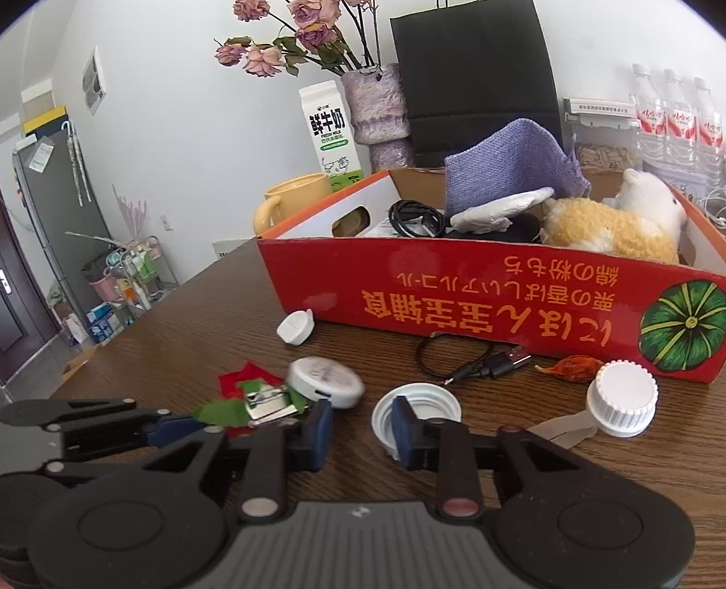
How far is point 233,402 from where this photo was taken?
0.157 meters

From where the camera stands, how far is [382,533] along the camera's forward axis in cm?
4.6

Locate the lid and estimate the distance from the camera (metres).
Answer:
[621,399], 0.121 metres

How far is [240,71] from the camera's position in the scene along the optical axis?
0.778m

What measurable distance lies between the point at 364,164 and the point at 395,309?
22.13 inches

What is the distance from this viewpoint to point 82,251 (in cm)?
191.8

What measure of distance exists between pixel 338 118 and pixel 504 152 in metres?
0.435

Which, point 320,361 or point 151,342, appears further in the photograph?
point 151,342

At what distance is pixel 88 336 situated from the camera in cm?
210.3

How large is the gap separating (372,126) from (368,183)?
0.261 metres

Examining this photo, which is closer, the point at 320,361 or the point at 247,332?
the point at 320,361

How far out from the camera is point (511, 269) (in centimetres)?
15.9

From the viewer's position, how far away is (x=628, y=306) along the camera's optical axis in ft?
0.433

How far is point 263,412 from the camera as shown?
15.5 centimetres

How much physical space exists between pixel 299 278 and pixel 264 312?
0.085 metres

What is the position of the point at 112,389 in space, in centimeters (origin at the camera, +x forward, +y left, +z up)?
(25.9, 24.7, -8.6)

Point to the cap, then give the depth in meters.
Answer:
(426, 402), 0.156 meters

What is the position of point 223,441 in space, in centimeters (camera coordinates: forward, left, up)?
(7.9, 3.7, -3.8)

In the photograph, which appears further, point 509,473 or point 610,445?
point 610,445
